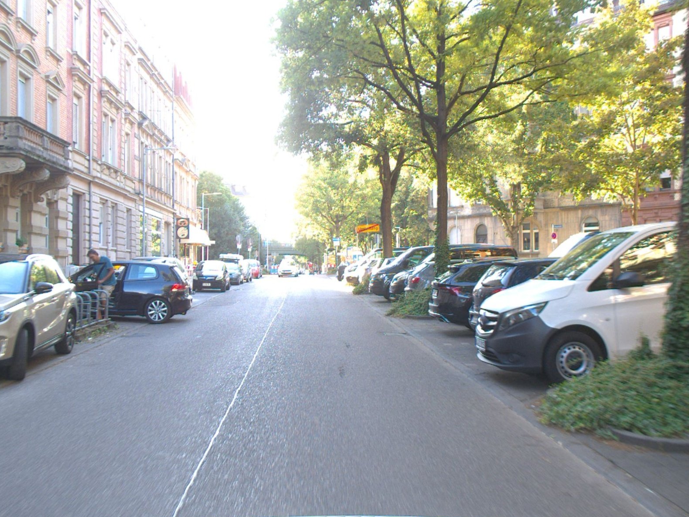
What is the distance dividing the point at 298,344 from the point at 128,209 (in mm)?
26489

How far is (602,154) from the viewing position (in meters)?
25.9

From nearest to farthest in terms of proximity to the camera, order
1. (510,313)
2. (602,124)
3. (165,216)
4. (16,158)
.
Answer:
(510,313), (16,158), (602,124), (165,216)

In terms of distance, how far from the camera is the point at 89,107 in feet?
98.0

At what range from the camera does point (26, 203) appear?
2311 cm

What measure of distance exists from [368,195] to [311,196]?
5912 millimetres

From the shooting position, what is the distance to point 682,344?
265 inches

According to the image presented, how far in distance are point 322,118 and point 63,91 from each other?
32.7 ft

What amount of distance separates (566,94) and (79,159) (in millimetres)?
19359

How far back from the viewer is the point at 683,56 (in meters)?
6.64

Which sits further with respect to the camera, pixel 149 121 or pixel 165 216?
pixel 165 216

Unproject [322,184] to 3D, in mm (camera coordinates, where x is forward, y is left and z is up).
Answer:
(70444, 2178, 7062)

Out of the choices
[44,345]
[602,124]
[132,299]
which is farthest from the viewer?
[602,124]

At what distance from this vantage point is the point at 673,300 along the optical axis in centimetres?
692

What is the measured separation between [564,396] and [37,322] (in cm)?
699

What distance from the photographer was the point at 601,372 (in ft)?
23.5

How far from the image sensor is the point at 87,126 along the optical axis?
1170 inches

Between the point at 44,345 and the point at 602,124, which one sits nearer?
the point at 44,345

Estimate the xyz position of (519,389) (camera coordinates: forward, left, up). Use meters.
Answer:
(8.33, -2.04, -1.46)

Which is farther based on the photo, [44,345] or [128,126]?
[128,126]

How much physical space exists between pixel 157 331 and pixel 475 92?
10.6 meters

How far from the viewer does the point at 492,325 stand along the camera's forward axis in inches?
353

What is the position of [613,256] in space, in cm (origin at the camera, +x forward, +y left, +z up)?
(797, -299, 3)
